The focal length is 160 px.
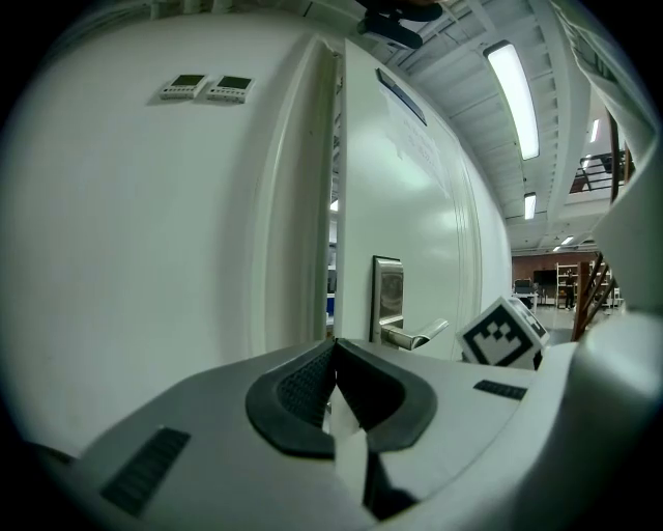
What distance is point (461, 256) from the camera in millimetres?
544

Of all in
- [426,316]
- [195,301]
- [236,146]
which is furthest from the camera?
[426,316]

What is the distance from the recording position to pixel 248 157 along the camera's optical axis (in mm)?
207

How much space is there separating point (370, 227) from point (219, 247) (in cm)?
22.9

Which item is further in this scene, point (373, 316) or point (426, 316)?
point (426, 316)

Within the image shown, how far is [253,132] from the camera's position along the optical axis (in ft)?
0.69

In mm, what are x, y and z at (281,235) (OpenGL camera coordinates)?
(-77, 42, -221)

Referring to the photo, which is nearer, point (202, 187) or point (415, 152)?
point (202, 187)

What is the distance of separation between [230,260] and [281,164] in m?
0.17

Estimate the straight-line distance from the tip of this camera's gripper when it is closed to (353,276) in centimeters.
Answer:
11.9

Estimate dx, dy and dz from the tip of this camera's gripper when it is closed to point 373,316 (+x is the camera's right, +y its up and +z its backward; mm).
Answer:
(54, -29, -125)

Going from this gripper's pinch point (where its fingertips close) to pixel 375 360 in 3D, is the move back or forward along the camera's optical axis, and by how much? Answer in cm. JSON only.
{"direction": "back", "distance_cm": 3.6}

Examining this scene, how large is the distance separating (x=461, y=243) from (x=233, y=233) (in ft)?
2.52

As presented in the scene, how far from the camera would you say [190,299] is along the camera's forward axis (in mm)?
171

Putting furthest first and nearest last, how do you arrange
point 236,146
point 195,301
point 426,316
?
point 426,316 > point 236,146 > point 195,301

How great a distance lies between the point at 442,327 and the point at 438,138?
83.4 cm

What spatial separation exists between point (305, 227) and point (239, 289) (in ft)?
0.44

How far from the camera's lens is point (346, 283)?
21.4cm

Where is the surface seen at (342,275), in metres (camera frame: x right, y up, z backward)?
(0.012, -0.015, -0.212)

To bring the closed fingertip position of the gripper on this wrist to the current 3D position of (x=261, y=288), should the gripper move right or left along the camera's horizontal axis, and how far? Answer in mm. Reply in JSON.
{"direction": "left", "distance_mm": 107}

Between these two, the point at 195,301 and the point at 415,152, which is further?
the point at 415,152

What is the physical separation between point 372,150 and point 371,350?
32.5 centimetres

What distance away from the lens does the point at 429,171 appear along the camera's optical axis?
0.40m

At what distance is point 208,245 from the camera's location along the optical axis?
7.35 inches

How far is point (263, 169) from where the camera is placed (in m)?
0.21

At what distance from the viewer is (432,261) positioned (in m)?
0.37

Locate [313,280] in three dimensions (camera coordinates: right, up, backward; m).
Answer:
(-0.031, -0.025, -0.240)
